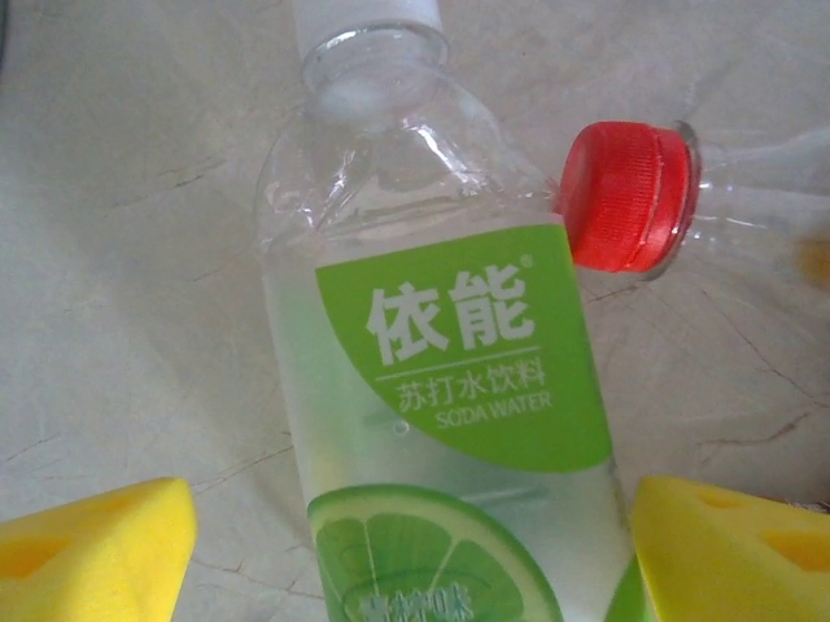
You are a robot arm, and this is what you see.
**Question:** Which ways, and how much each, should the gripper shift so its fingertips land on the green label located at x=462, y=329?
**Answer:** In gripper coordinates, the offset from the fingertips to the green label located at x=462, y=329 is 0.3in to the right, 1.3in up and 0.2in forward.

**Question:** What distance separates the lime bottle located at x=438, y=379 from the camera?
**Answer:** From the look of it, the lime bottle is 3.2in from the camera.

